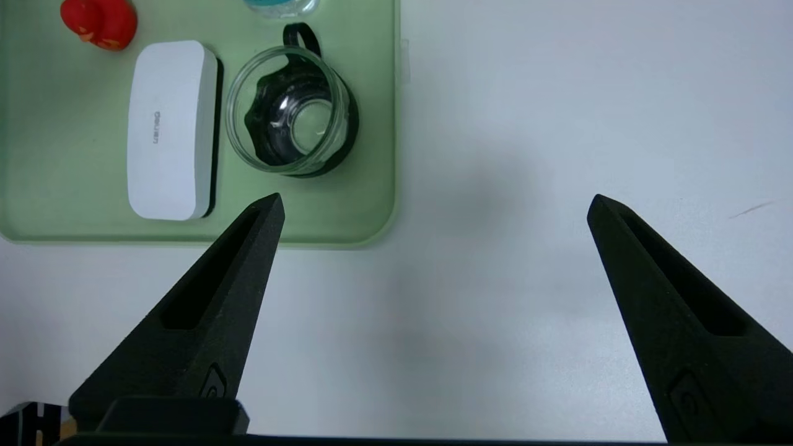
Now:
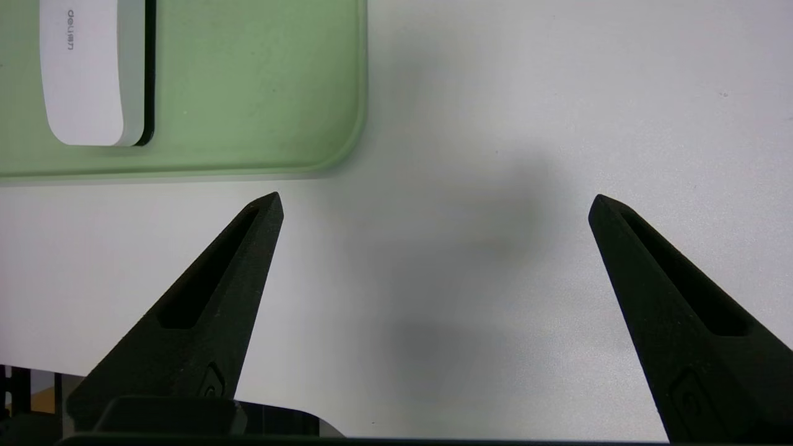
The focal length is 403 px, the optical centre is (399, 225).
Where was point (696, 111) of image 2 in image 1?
[661, 208]
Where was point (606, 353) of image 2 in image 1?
[597, 398]
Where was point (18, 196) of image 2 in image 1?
[87, 255]
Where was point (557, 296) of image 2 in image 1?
[557, 351]
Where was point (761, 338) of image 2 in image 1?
on the gripper
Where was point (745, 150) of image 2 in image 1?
[698, 239]
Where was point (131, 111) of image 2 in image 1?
[201, 191]
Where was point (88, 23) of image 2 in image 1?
[171, 122]
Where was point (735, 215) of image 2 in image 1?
hidden
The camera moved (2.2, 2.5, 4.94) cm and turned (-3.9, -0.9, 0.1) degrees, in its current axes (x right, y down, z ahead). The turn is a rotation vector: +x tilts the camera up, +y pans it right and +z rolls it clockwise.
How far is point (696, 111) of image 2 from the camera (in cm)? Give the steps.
Same point in image 1: (661, 208)
Lens distortion: small
With the camera's turn undone = (661, 208) rotated by (3.9, 0.9, -0.1) degrees = (671, 180)
Disparity in y = 180 − 111 = 69 px
Pixels from centre = 180 − 225 = -45 px
Depth = (focal length × move down − pixels from centre × move ahead) / disparity = (403 × 2.5 − (-45) × 4.94) / 69 = (1007.5 − (-222.3)) / 69 = 1229.8 / 69 = 17.8 cm
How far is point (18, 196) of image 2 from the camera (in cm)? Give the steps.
Same point in image 1: (87, 255)
Lens distortion: small
With the camera's turn undone = (87, 255) rotated by (3.9, 0.9, -0.1) degrees = (98, 228)
Disparity in x = 98 − 18 = 80 px
Pixels from centre = 98 − 399 = -301 px
Depth = (focal length × move right − pixels from centre × move ahead) / disparity = (403 × 2.2 − (-301) × 4.94) / 80 = (886.6 − (-1486.94)) / 80 = 2373.54 / 80 = 29.7 cm
